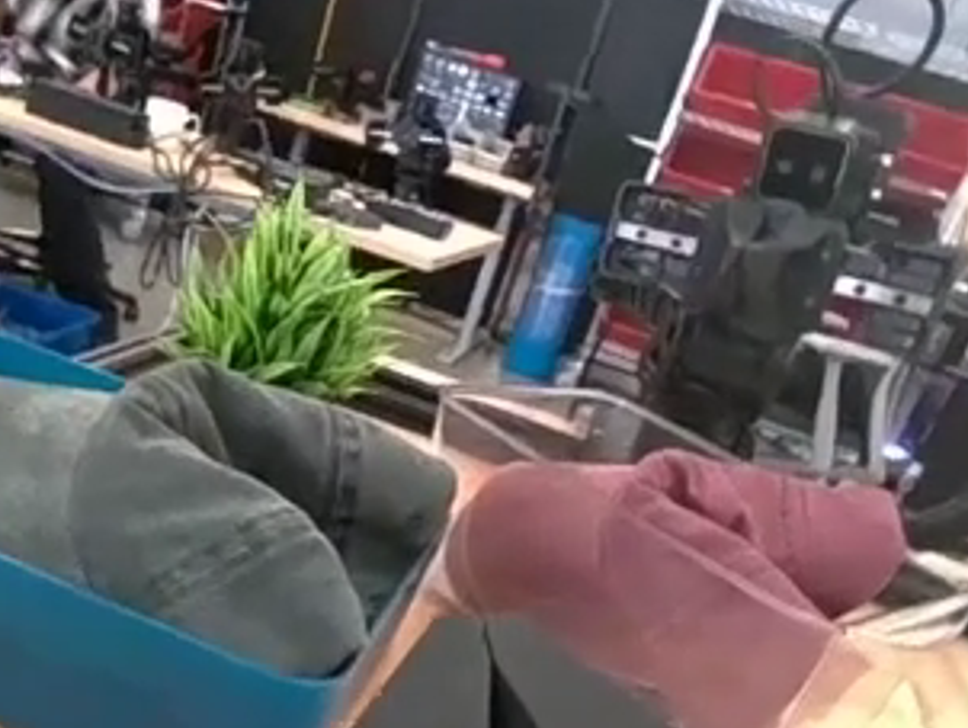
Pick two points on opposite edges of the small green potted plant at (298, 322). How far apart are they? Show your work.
Real size ≈ 9.4 cm
Edge pixels: (222, 257), (368, 382)
Apparent size = √((368 − 222)² + (382 − 257)²) = 192 px
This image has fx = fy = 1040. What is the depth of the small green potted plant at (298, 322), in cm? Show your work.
Distance from the camera = focal length × real size / apparent size = 1040 × 9.4 / 192 = 50.9 cm
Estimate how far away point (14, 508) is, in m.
0.356
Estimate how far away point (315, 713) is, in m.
0.320
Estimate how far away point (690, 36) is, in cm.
422.5
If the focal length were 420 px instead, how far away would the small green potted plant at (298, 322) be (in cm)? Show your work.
Distance from the camera = focal length × real size / apparent size = 420 × 9.4 / 192 = 20.6 cm
